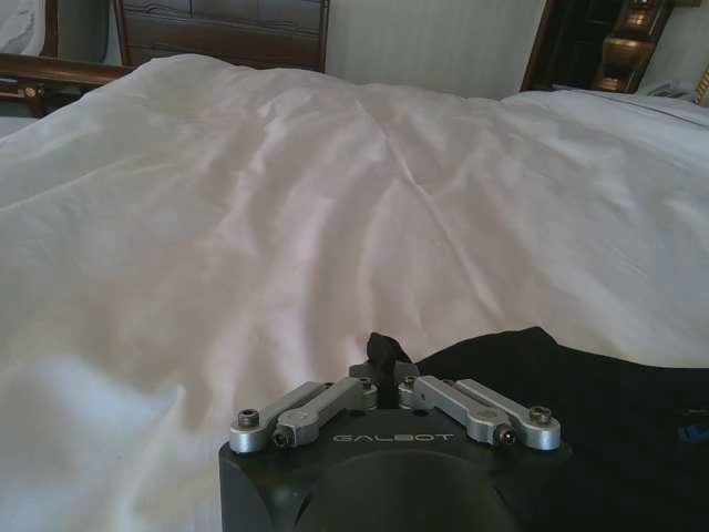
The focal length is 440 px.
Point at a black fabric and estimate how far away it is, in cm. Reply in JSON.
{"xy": [634, 420], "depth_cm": 24.0}
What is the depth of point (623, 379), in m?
0.26
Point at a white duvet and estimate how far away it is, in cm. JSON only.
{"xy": [215, 224], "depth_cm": 39.0}
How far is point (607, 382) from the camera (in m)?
0.26
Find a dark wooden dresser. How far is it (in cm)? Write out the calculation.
Pixel: (261, 33)
Edge pixels: (119, 35), (326, 35)
Size in pixels = 326 - 119 = 207 px
True size ~ 114.2 cm
Distance from the camera = focal length * true size / size in pixels = 440 * 114.2 / 207 = 242.7 cm
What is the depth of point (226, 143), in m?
0.58
